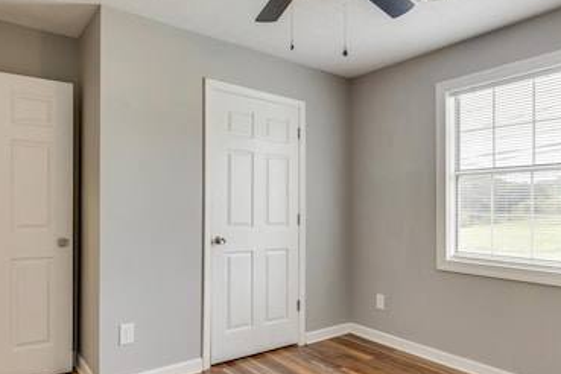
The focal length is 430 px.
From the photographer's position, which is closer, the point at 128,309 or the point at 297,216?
the point at 128,309

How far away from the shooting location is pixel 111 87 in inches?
113

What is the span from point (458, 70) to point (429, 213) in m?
1.11

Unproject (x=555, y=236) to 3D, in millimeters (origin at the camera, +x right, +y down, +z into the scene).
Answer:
(1761, 319, 2590)

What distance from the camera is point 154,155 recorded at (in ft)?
9.84

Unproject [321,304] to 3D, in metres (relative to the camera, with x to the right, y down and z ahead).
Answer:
(0.39, 1.09, 3.84)

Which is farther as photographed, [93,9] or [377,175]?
[377,175]

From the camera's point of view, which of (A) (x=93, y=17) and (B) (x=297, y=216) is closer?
(A) (x=93, y=17)

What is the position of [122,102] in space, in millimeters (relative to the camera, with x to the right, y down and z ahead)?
(-1018, -537, 2897)

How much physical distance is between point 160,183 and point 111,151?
369 millimetres

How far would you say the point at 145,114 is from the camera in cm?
298

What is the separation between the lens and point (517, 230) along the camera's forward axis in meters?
2.81

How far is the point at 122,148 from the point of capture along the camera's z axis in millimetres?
2869

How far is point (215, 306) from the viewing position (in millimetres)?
3214

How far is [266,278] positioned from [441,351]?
1507 mm

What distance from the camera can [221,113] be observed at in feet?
10.9

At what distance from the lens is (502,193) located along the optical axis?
292 cm

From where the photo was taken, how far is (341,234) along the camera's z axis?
4.04 metres

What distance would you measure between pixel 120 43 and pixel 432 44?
7.32 ft

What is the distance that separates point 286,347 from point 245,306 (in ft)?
1.92

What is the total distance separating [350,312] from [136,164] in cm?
240
